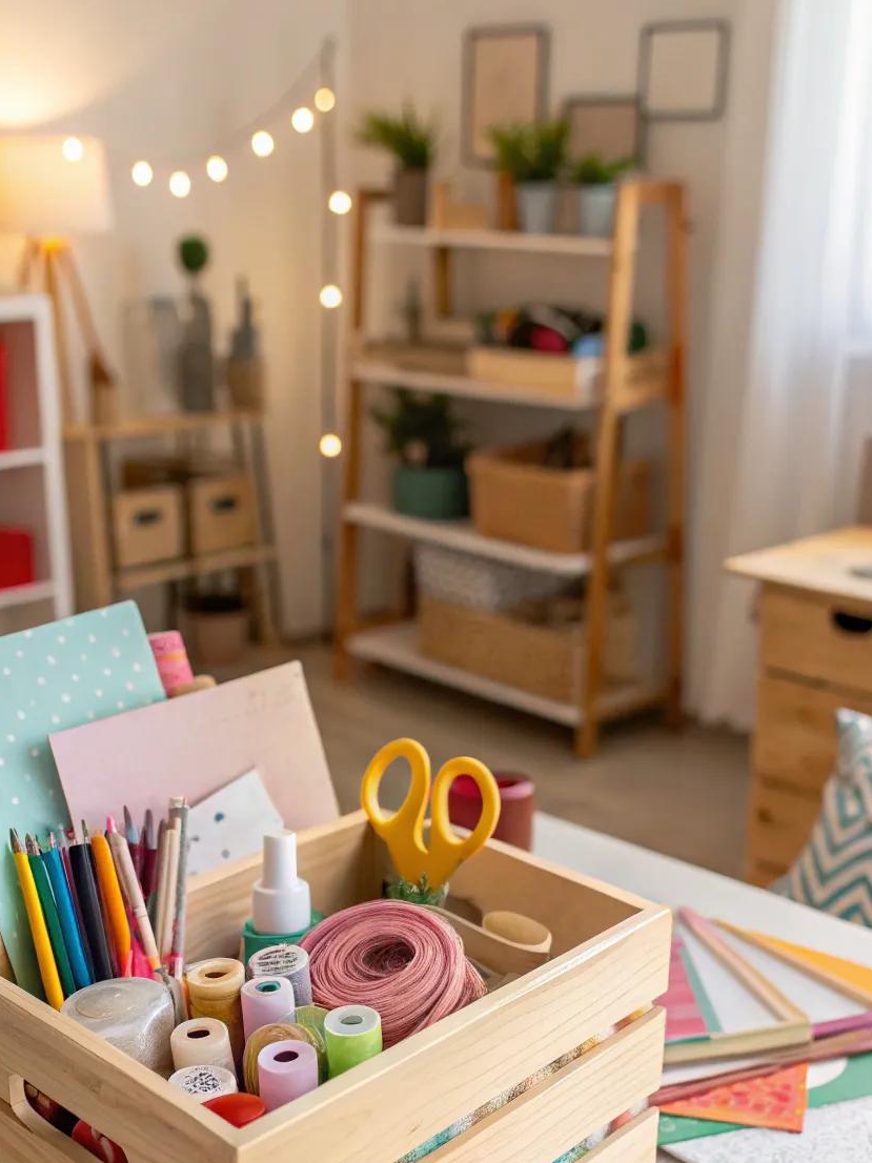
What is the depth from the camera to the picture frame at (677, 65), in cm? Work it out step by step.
Opposite edges: (683, 19), (684, 122)
True span parallel to the image plane ≈ 23.6 cm
Span in pixels = √((684 - 683)² + (122 - 19)²) = 103 px
Focal length ≈ 1540 px
Depth = focal length × true span / span in pixels = 1540 × 23.6 / 103 = 352.9 cm
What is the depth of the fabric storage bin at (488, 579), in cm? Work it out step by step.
Opposite edges: (414, 557), (558, 590)
True span parallel to the image plane ≈ 37.7 cm
Span in pixels = √((558 - 414)² + (590 - 557)²) = 148 px
Depth = focal length × true span / span in pixels = 1540 × 37.7 / 148 = 392.3 cm
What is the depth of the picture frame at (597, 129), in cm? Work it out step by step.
Opposite edges: (562, 114), (643, 115)
True span parallel to the image plane ≈ 19.5 cm
Span in pixels = √((643 - 562)² + (115 - 114)²) = 81 px
Depth = focal length × true span / span in pixels = 1540 × 19.5 / 81 = 370.7 cm
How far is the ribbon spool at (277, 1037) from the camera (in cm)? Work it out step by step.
Opposite edges: (243, 1058), (317, 1058)
True span parallel to the image plane ≈ 4.3 cm
Span in pixels = 317 - 243 = 74 px
Depth = focal length × true span / span in pixels = 1540 × 4.3 / 74 = 89.5 cm
